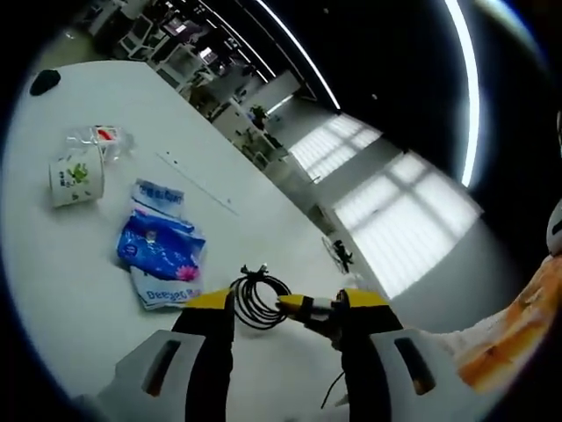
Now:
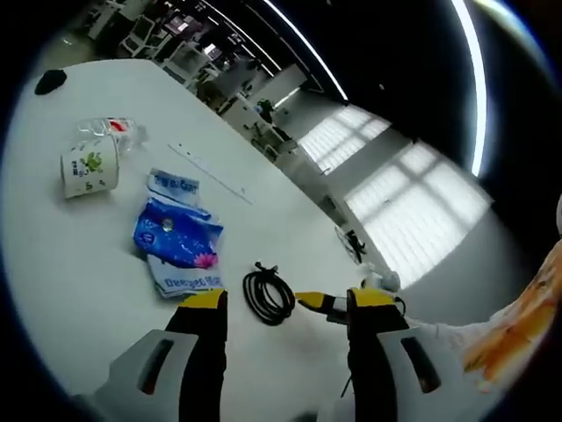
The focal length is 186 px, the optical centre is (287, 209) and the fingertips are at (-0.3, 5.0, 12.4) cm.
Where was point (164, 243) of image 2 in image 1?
[147, 255]
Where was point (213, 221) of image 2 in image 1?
[196, 234]
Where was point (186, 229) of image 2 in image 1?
[169, 241]
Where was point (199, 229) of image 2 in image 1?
[182, 242]
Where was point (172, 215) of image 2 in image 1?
[155, 228]
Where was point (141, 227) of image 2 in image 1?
[125, 239]
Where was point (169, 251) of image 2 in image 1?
[152, 263]
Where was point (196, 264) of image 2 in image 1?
[177, 276]
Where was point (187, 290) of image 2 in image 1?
[168, 303]
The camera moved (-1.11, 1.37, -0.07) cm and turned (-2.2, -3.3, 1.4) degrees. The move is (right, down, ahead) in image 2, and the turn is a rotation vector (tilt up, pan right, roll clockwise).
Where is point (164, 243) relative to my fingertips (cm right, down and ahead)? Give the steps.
Same point in image 1: (147, 255)
Lens distortion: too large to triangulate
Depth by eye ~ 20.2 cm
Right of the camera ~ -16.1 cm
Down from the camera ~ 4.4 cm
From the fingertips = (right, down, depth) - fingertips = (-16.1, 4.4, 20.2) - (-0.3, 5.0, 12.4) = (-15.8, -0.6, 7.8) cm
Would the fingertips close on that exact spot? no
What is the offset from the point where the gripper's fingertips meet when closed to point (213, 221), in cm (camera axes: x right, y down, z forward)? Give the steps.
Same point in image 1: (196, 234)
Lens distortion: small
Without the rotation = (196, 234) rotated by (2.2, 3.3, -1.4) degrees = (210, 228)
Shift in y = 228 - 221 = 7 px, too small to triangulate
Depth by eye ~ 28.8 cm
Right of the camera ~ -12.1 cm
Down from the camera ~ 2.0 cm
From the fingertips = (right, down, depth) - fingertips = (-12.1, 2.0, 28.8) - (-0.3, 5.0, 12.4) = (-11.8, -3.0, 16.4) cm
Would the fingertips close on that exact spot? no
